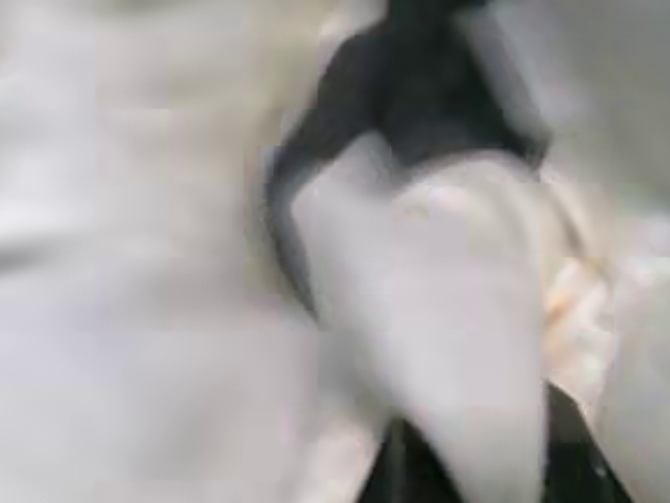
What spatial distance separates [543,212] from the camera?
9.9cm

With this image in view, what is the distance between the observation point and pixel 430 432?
7.7 cm

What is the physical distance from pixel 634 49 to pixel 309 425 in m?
0.061

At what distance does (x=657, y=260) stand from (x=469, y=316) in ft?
0.089

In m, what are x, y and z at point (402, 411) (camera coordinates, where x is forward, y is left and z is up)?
(0.080, -0.006, -0.014)

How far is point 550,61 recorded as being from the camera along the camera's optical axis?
0.103 metres

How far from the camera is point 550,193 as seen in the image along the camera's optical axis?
0.102 m

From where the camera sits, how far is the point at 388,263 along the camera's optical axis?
92mm

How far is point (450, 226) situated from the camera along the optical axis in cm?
9.6

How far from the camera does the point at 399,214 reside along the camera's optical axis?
0.098 m

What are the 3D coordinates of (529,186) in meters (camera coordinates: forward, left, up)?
(0.101, -0.021, 0.007)

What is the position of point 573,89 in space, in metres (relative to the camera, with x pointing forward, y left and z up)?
(0.103, -0.027, 0.018)

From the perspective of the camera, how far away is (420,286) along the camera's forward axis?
0.090 metres

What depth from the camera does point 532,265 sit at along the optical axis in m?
0.095
